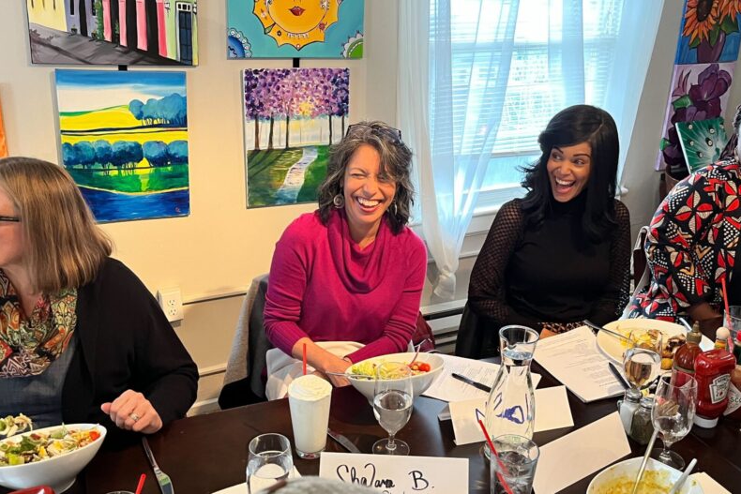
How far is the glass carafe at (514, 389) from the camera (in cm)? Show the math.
Edges: (513, 325), (508, 435)
True size parallel to the image plane ≈ 20.3 cm
Size in the image = sqrt((513 - 508)^2 + (435 - 325)^2) = 110 px
Focal length ≈ 680 px
Distance from the camera = focal length * true size / size in the image = 680 * 20.3 / 110 = 125.5 cm
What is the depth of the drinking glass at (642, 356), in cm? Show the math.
Edges: (641, 329), (641, 389)
True size parallel to the image plane ≈ 12.1 cm
Size in the image = 389 - 329 = 60 px
Distance from the camera = focal length * true size / size in the image = 680 * 12.1 / 60 = 137.1 cm
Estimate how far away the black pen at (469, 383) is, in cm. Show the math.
Edges: (450, 374), (491, 390)
True size parallel to the image plane ≈ 9.6 cm
Size in the image = sqrt((491 - 450)^2 + (390 - 374)^2) = 44 px
Distance from the camera = focal length * true size / size in the image = 680 * 9.6 / 44 = 148.4 cm
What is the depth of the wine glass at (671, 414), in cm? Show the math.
Edges: (681, 371), (663, 463)
True size parallel to the image plane ≈ 17.0 cm
Size in the image = sqrt((681 - 663)^2 + (463 - 371)^2) = 94 px
Distance from the camera = focal length * true size / size in the image = 680 * 17.0 / 94 = 123.0 cm
